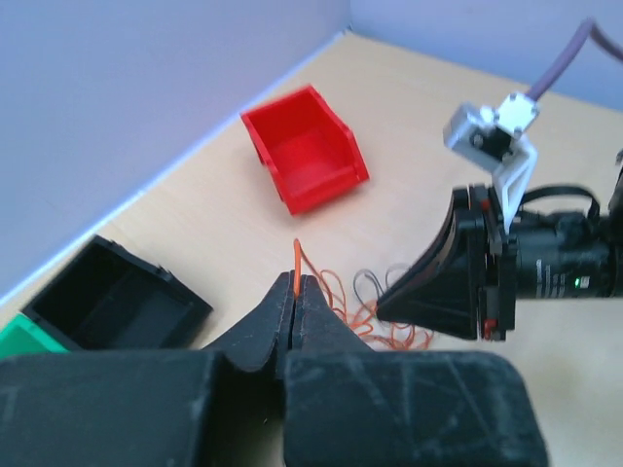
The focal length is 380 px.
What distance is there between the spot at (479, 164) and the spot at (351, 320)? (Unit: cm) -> 25.8
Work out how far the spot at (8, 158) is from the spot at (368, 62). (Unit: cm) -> 59.6
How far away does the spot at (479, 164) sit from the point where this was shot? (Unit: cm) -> 23.6
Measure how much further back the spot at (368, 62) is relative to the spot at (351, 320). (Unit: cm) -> 27.8
